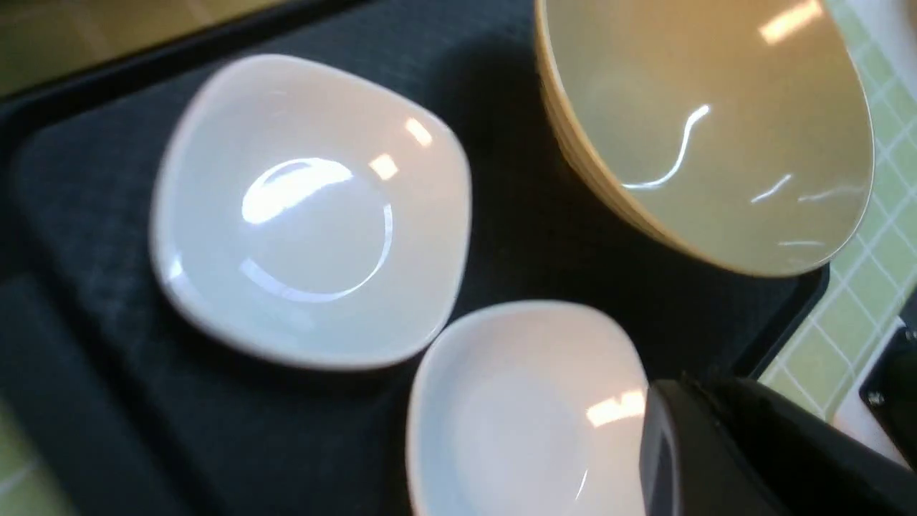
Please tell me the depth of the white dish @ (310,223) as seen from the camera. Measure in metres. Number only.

0.29

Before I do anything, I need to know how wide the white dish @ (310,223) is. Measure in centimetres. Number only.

13

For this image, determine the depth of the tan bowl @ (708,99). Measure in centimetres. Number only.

41

